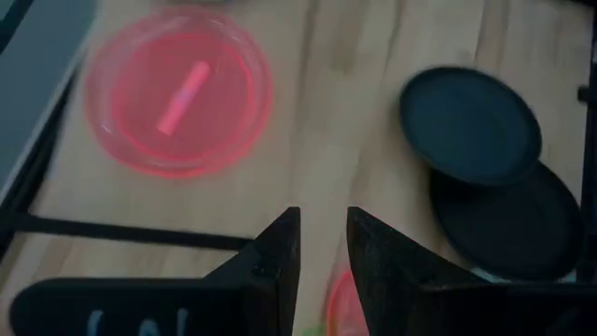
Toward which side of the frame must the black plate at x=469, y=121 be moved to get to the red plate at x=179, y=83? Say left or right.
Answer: Left.
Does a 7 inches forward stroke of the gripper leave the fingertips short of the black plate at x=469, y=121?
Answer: Yes.
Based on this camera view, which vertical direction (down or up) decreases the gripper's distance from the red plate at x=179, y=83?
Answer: Up.
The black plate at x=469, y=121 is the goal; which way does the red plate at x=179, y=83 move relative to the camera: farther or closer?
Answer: Farther.
